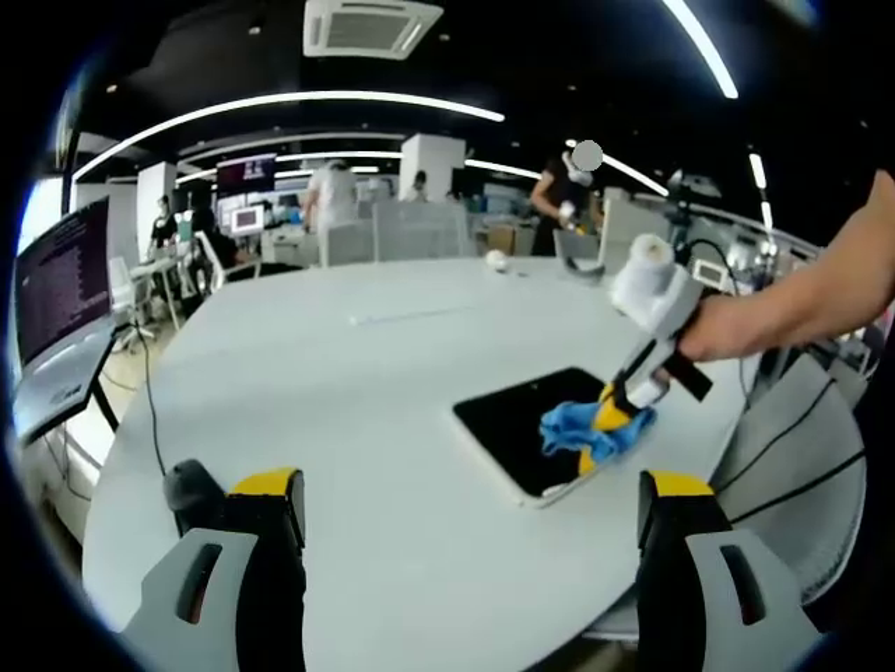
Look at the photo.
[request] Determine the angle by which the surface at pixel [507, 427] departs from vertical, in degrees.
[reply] 90
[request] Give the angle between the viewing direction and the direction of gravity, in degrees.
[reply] 65
